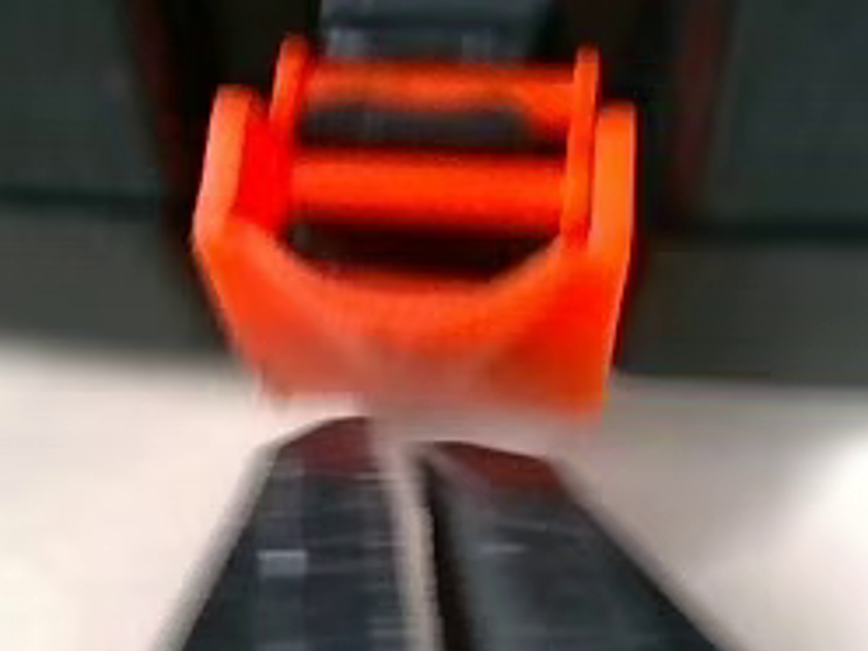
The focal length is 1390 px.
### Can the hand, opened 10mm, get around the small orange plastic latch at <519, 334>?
No.

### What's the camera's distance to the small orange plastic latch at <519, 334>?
The depth is 4in.

